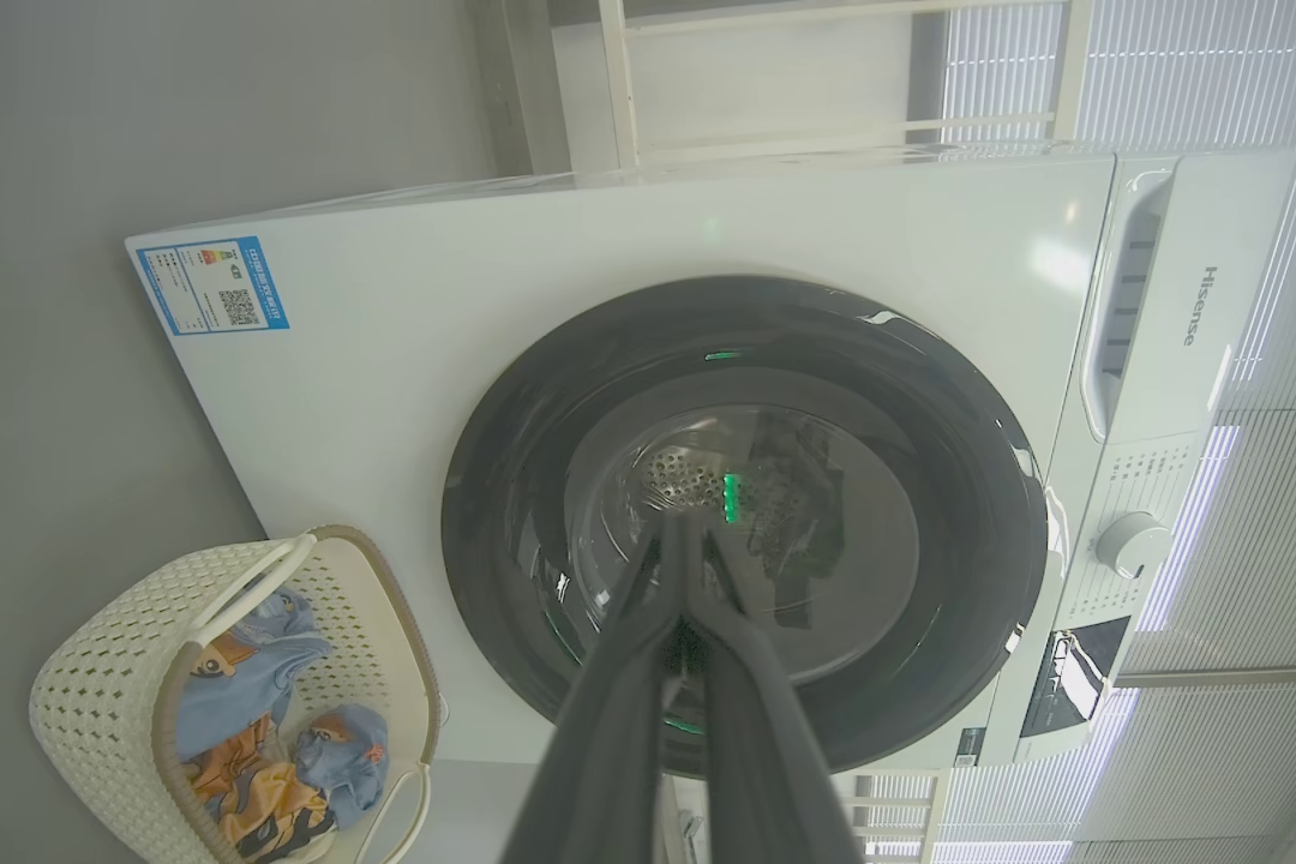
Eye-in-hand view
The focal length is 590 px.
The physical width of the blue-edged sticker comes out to 7 centimeters.
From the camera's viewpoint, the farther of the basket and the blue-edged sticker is the blue-edged sticker.
